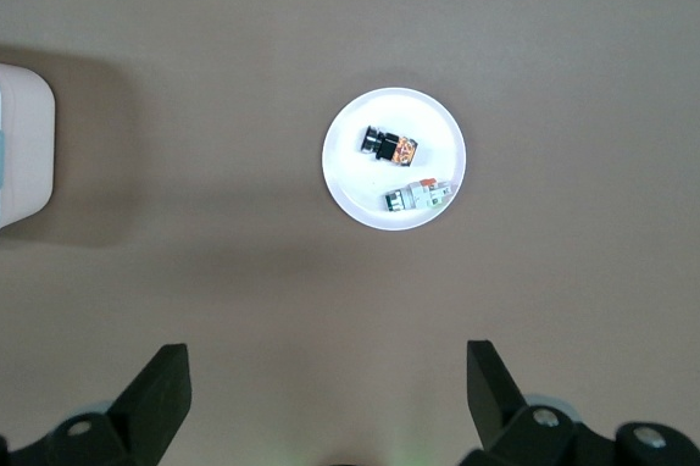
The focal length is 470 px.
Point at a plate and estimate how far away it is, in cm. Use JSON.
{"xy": [360, 179], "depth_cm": 62.7}
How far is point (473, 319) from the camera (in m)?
0.652
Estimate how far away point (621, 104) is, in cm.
60.8
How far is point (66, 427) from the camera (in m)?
0.103
